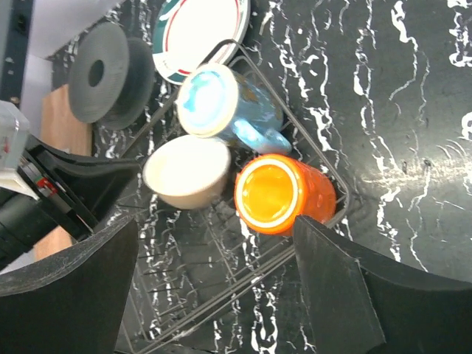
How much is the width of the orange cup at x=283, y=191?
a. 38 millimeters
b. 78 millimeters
b
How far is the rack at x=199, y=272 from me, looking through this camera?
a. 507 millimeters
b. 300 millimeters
a
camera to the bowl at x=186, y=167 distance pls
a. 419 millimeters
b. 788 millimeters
a
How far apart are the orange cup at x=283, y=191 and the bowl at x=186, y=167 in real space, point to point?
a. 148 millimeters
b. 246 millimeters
a
